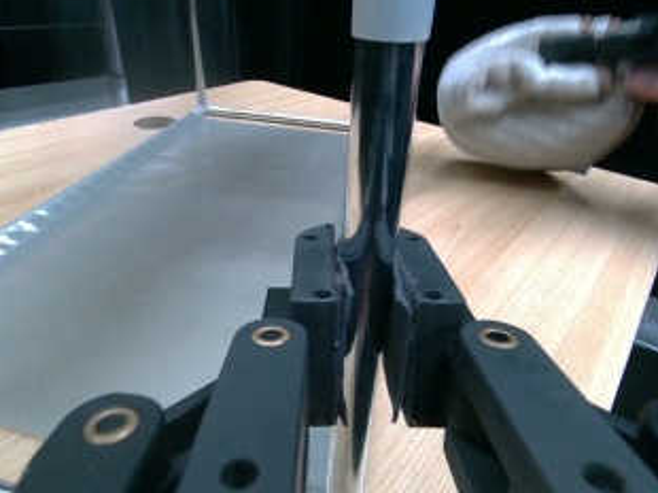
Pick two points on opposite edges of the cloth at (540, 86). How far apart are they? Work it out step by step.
Physical size ~ 12.6 cm
Opposite edges: (540, 18), (540, 168)
Size in the image = 168 - 18 = 150 px
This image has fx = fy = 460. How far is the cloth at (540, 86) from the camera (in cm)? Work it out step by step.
Depth = focal length * physical size / size in the image = 460 * 12.6 / 150 = 38.6 cm
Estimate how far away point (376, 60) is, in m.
0.077
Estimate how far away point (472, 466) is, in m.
0.066
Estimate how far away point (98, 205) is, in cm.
37.0
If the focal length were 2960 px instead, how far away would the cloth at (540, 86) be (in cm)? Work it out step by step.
Depth = focal length * physical size / size in the image = 2960 * 12.6 / 150 = 248.6 cm
